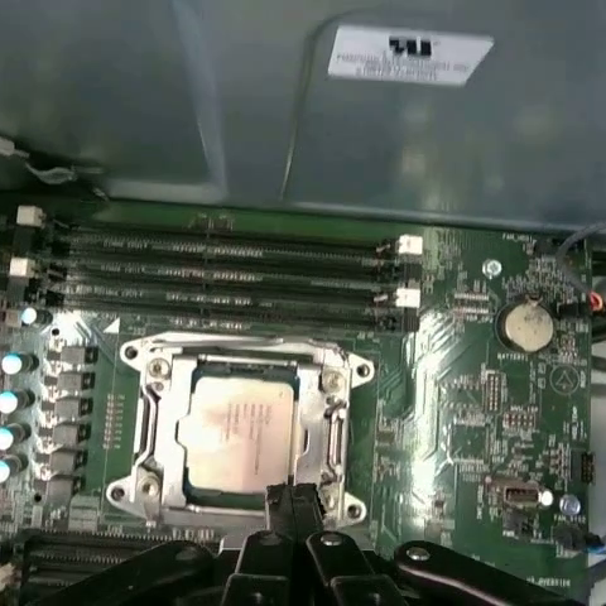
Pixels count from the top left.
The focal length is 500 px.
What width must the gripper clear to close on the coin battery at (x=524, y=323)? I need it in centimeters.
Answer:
2.3 cm.
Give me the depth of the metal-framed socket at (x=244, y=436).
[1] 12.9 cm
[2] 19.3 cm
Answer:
[2] 19.3 cm
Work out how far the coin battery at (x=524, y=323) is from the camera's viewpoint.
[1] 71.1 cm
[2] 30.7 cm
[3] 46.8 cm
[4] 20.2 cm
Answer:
[4] 20.2 cm
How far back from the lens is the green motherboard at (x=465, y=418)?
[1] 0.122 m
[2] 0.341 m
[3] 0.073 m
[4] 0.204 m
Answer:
[4] 0.204 m
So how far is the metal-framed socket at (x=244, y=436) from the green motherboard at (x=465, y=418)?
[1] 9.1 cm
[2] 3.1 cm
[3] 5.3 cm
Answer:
[1] 9.1 cm
